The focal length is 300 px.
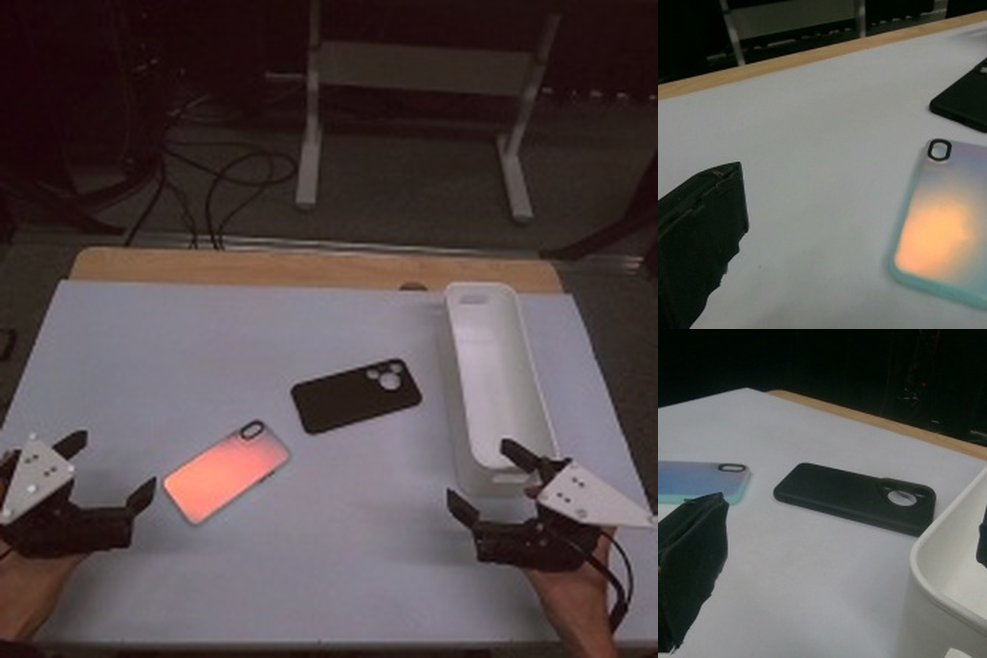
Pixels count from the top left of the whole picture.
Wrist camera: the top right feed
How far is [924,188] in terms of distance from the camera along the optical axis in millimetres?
235

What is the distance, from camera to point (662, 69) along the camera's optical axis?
5.747ft

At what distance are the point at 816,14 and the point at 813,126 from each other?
1.602 m

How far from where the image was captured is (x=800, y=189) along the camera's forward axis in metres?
0.250

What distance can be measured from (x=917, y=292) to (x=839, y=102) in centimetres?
23.4

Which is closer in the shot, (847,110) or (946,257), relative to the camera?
(946,257)

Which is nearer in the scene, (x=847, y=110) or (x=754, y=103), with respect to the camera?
(x=847, y=110)

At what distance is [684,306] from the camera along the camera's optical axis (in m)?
0.067

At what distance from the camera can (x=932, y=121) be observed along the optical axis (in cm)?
30.2

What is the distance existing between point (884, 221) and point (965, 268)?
0.207ft

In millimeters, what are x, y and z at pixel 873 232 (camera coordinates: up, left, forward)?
(-49, -37, 210)

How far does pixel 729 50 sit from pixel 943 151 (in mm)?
1680

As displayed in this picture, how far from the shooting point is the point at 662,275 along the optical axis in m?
0.062

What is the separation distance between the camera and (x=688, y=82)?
464 mm

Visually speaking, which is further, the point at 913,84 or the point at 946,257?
the point at 913,84

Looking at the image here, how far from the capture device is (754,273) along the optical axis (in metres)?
0.199

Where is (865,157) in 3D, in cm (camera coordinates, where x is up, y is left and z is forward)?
(0.7, -4.0, 27.2)
